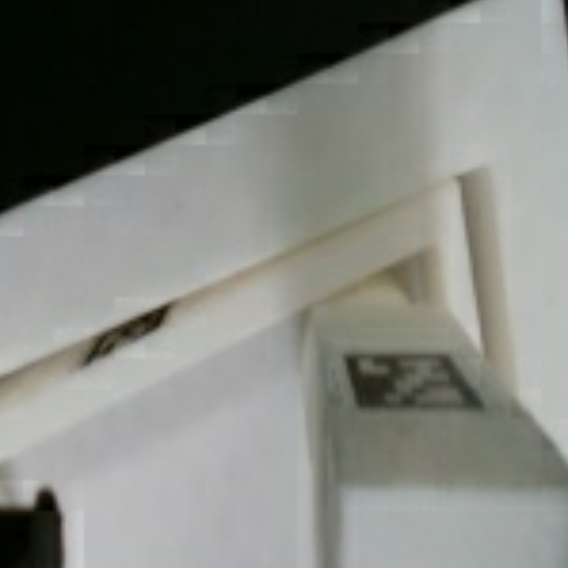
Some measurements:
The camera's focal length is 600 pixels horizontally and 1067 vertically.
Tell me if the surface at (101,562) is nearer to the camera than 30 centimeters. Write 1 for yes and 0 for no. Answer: 1
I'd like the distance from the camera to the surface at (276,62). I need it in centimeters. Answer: Close to 15.7 centimeters.
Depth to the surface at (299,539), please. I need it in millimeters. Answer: It's roughly 167 millimeters from the lens.
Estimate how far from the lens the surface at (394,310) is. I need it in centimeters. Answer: Estimated at 14.5 centimeters.
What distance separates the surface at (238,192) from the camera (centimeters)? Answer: Its depth is about 13.4 centimeters.
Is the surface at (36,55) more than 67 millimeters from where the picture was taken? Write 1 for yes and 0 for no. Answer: 1
